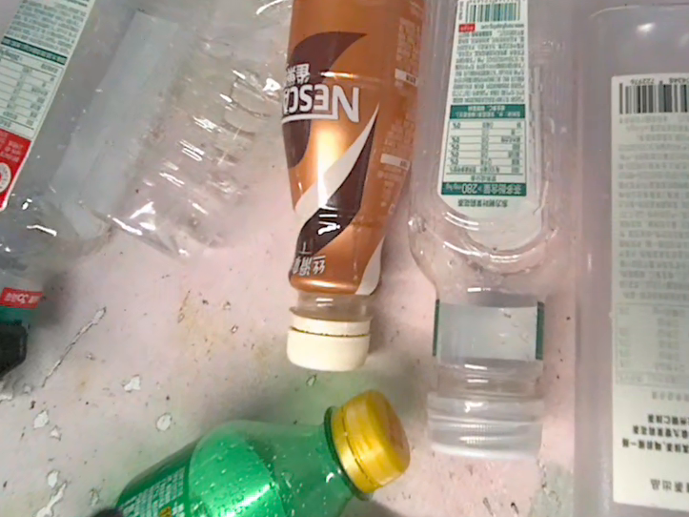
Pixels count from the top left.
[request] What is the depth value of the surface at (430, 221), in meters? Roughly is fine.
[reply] 0.22 m
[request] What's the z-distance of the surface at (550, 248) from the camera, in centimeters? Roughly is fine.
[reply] 21 cm
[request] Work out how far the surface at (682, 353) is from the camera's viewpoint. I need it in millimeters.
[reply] 185 mm
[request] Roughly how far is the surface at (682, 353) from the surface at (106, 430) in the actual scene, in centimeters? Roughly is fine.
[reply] 25 cm
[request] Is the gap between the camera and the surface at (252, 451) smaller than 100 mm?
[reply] nope
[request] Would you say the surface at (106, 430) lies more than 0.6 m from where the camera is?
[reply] nope
